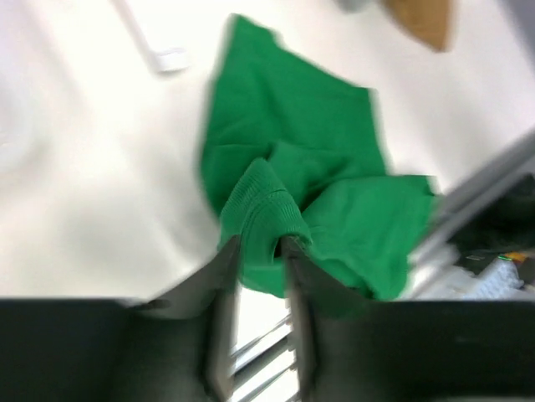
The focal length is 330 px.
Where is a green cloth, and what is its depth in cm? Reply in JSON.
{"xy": [292, 163], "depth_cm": 33.5}
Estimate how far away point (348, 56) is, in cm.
41.9
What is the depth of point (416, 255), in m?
0.410
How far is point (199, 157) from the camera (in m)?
0.337
